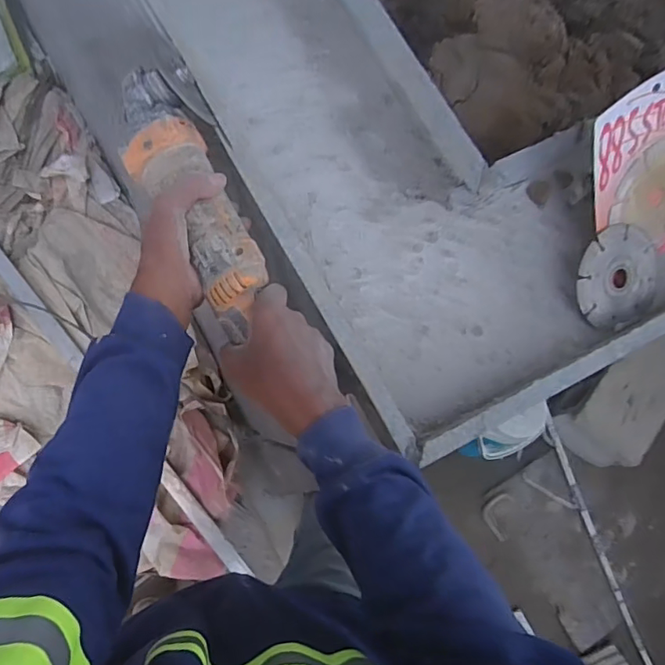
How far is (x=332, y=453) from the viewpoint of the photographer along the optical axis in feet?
1.271

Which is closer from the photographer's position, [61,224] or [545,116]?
[545,116]

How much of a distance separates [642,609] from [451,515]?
0.528 m

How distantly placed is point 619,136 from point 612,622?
1.328 metres

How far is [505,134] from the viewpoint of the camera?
617mm

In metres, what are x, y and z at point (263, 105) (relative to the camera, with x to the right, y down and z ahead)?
(-0.079, -0.234, 0.570)

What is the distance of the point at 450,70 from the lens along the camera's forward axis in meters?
0.602

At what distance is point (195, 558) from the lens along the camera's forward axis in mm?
1065

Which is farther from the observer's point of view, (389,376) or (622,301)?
(622,301)

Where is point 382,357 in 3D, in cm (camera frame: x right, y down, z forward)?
(4.3, 2.7, 50.9)

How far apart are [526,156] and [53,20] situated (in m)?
1.318

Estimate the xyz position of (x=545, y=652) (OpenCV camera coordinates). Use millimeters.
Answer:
(131, 202, 331)

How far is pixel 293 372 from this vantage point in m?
0.404

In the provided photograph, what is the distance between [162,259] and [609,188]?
40.1cm

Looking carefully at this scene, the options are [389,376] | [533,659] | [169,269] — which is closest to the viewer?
[533,659]

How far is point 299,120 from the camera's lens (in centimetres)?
57.2

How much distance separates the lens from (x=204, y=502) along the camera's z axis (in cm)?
110.3

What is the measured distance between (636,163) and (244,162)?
1.150ft

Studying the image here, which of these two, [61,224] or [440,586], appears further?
[61,224]

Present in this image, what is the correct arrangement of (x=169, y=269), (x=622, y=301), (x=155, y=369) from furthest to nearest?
1. (x=622, y=301)
2. (x=169, y=269)
3. (x=155, y=369)

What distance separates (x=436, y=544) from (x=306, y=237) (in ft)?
1.017

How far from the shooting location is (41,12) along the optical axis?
4.355ft

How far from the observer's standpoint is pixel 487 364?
0.537m
